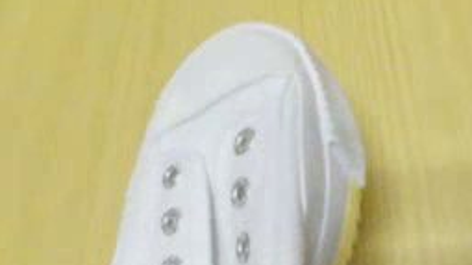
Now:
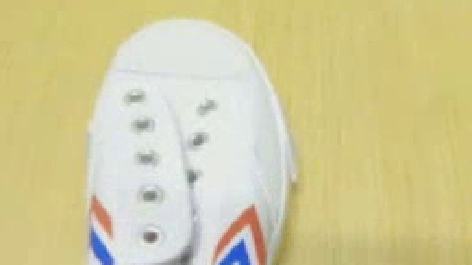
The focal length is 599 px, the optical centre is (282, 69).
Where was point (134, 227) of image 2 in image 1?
out of view
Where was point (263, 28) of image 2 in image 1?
out of view
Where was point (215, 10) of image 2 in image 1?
out of view
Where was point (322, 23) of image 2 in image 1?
out of view
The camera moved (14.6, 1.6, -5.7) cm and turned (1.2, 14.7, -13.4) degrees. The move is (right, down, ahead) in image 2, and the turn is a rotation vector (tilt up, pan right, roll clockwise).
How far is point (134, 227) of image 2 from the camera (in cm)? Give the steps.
Match in image 1: out of view, so can't triangulate
Depth: about 19.3 cm
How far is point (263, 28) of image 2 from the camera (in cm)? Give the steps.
Match in image 1: out of view, so can't triangulate
Depth: about 32.9 cm
